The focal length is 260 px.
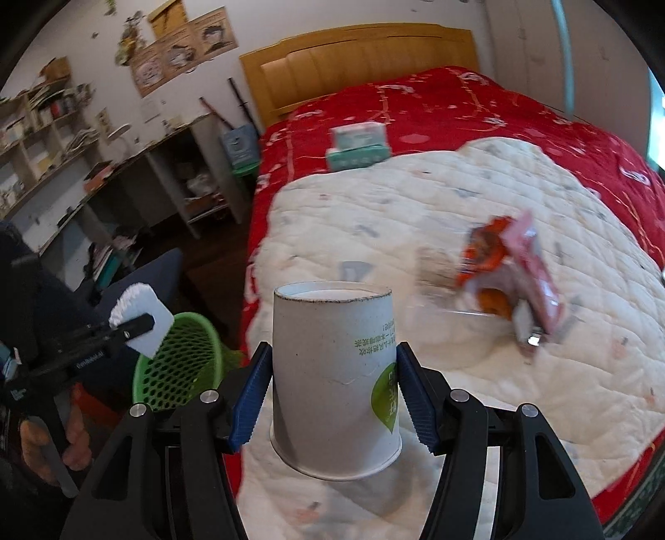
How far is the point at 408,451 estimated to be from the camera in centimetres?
16.7

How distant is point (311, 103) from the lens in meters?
1.29

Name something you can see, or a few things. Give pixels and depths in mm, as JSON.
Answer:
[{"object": "upside-down paper cup", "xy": [335, 382], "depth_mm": 89}, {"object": "quilt", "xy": [478, 374], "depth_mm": 203}]

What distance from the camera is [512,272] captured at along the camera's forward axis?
184mm

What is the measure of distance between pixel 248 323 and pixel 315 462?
1.166 feet

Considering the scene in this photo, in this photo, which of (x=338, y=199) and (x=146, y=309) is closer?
(x=146, y=309)

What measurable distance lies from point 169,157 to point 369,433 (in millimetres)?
1880

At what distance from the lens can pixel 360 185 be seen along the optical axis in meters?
0.47

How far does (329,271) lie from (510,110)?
134.0 centimetres

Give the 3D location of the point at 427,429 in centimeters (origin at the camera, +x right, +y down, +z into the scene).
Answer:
(3.0, 4.6, 6.7)

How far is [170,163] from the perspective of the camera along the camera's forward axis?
1325mm

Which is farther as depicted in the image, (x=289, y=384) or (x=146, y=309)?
(x=146, y=309)

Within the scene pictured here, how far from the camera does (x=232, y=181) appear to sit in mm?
1570

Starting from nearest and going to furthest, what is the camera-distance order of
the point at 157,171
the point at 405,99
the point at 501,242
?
the point at 501,242 < the point at 405,99 < the point at 157,171

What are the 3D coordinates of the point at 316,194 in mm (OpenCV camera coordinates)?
(-31, -177, 487)

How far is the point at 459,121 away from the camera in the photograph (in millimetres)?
756

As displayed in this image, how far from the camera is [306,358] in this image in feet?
0.30

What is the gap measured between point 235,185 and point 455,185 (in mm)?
1571
